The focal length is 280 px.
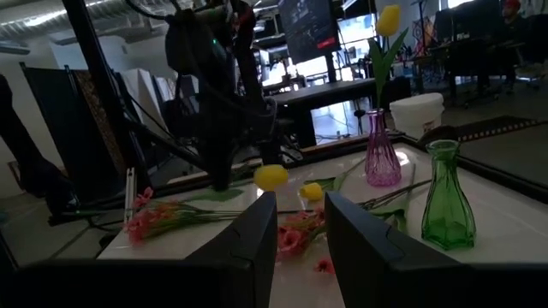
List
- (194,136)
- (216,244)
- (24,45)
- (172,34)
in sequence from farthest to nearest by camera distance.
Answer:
(24,45) > (194,136) > (172,34) > (216,244)

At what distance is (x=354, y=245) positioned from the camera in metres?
0.075

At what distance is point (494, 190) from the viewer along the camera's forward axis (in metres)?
0.442

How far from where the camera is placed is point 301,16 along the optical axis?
4.421ft

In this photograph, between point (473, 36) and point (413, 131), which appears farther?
point (473, 36)

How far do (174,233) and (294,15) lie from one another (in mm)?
1268

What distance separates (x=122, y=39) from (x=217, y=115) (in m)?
5.310

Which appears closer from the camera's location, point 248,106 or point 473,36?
point 248,106

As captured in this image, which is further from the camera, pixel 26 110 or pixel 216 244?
pixel 26 110

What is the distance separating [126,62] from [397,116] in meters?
4.434

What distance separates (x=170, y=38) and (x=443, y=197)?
0.379 metres

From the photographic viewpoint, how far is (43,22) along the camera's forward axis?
389.1 centimetres

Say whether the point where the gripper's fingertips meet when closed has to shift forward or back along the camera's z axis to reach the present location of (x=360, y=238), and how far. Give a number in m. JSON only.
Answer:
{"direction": "back", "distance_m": 0.037}

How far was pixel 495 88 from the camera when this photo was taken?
446.5 centimetres

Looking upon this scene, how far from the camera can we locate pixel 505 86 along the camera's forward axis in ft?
14.167

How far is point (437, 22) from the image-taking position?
14.199ft

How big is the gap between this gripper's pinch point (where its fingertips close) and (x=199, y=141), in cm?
30.2

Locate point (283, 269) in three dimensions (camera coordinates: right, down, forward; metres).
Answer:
(0.013, 0.153, 0.376)

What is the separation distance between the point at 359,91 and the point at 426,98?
1761mm

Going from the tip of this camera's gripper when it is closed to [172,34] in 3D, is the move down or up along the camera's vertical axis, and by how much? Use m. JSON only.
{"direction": "up", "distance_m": 0.161}

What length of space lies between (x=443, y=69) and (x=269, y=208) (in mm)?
5329

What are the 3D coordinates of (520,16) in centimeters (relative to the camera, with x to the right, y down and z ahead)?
(343.7, -195.2, 387.8)

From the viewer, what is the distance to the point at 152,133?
741mm

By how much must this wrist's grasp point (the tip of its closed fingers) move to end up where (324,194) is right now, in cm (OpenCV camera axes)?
(8.9, 5.9, 45.0)

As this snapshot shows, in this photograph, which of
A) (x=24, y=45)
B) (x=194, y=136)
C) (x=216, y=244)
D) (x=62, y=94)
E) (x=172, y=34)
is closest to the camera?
(x=216, y=244)

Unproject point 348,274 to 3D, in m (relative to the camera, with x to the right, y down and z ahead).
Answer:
(0.022, 0.034, 0.081)

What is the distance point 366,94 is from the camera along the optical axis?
121.5 centimetres
